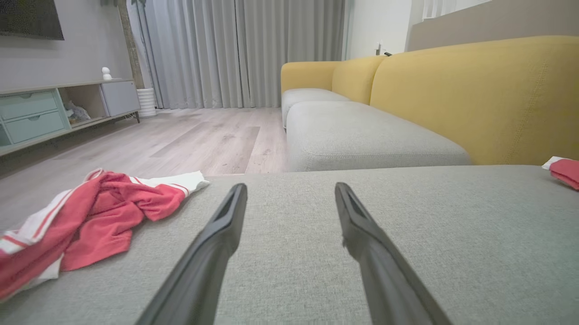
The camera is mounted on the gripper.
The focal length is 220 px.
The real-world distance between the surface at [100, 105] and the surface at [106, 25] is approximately 119 centimetres.
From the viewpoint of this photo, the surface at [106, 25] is 245 centimetres away.
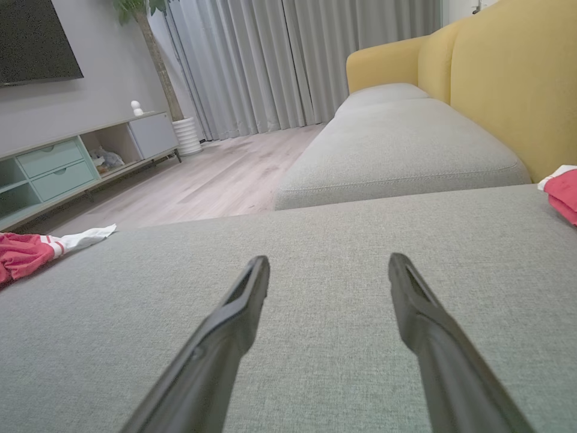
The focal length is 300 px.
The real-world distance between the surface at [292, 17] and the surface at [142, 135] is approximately 202 centimetres.
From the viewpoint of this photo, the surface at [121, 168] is 258 centimetres away.
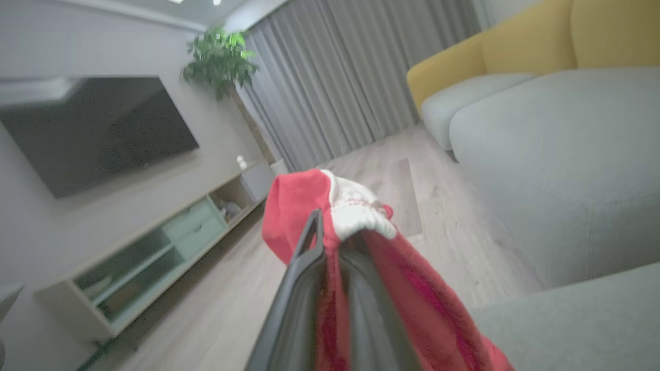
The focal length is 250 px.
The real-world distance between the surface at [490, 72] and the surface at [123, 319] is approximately 307 centimetres.
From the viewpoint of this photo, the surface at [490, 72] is 213 centimetres away.
